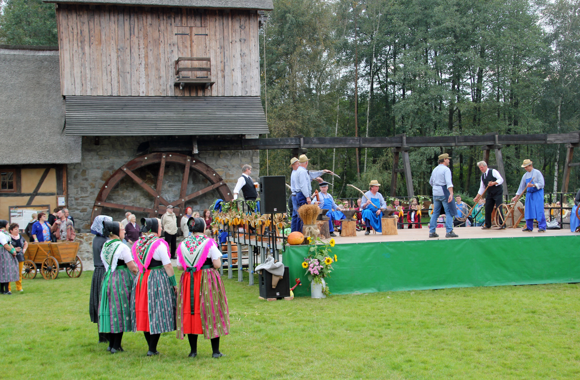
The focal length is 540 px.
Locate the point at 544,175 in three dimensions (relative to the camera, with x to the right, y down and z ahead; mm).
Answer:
(14847, -852, 31359)

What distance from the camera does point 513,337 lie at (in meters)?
6.02

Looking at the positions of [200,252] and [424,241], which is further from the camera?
[424,241]

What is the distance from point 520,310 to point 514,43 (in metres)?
24.3

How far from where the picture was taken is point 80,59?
15453mm

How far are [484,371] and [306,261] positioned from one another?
3809mm

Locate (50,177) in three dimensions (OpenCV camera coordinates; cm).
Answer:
(-663, -35, 1491)

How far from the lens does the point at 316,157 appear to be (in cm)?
3094

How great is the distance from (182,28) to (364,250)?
1048 centimetres

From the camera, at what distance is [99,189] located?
15539mm

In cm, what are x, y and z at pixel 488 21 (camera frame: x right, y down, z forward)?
(1074, -912, 2908)

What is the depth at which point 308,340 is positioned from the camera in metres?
6.07

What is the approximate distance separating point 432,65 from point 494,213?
20.1 metres

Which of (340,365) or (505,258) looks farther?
(505,258)

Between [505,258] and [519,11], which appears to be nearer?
[505,258]

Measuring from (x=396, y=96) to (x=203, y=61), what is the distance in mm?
19290

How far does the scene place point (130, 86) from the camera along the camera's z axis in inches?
623

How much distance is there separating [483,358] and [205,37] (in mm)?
13438

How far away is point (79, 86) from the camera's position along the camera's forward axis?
15500mm

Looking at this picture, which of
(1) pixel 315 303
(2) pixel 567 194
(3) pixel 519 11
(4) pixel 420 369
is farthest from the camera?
(3) pixel 519 11

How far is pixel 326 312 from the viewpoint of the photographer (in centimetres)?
743

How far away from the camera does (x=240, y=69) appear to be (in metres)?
16.6

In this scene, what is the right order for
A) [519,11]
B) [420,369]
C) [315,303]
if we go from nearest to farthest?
1. [420,369]
2. [315,303]
3. [519,11]
